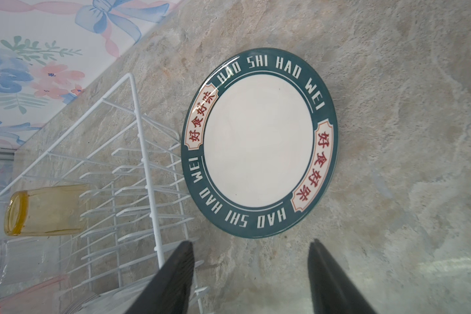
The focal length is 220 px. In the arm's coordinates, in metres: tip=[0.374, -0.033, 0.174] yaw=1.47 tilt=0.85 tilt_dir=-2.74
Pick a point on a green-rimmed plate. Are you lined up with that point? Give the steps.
Green-rimmed plate: pixel (259, 142)
Spot straight below the gripper: (322, 215)
Gap right in the picture ≈ -0.065 m
Gap up in the picture ≈ 0.076 m
Picture right, in the arm's axes = (cos(yaw), sin(yaw)) = (cos(1.47), sin(1.47)) = (0.101, 0.995)
Picture up, in the arm's axes = (-sin(yaw), cos(yaw)) = (-0.995, 0.101)
Move = gap right · picture right + gap up · picture up = -0.065 · (0.101, 0.995) + 0.076 · (-0.995, 0.101) = (-0.082, -0.057) m
Target = tip + move = (0.374, -0.033) + (-0.082, -0.057) = (0.292, -0.090) m
Length of the move = √((-0.082)² + (-0.057)²) = 0.100 m
Lined up (within 0.02 m)? 0.100 ≥ 0.02, so no
